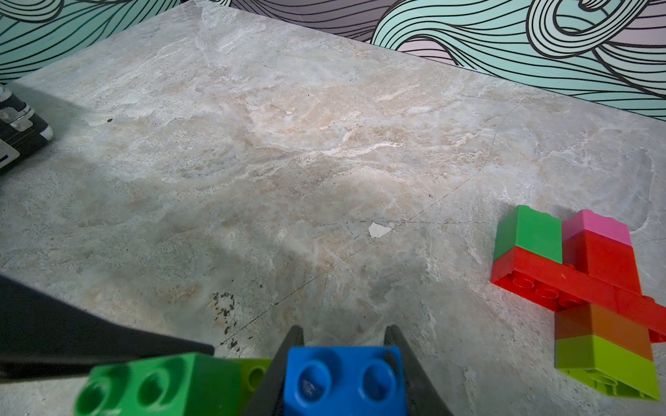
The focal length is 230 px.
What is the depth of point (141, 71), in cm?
32.9
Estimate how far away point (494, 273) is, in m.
0.19
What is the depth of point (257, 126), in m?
0.28
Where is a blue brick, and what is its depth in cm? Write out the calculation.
Pixel: (344, 382)
Edge pixels: (285, 381), (404, 381)
Span in pixels = 404 - 285 = 119 px
Actual span ≈ 3.0 cm
Depth = focal length × actual span / span in pixels = 230 × 3.0 / 119 = 5.8 cm
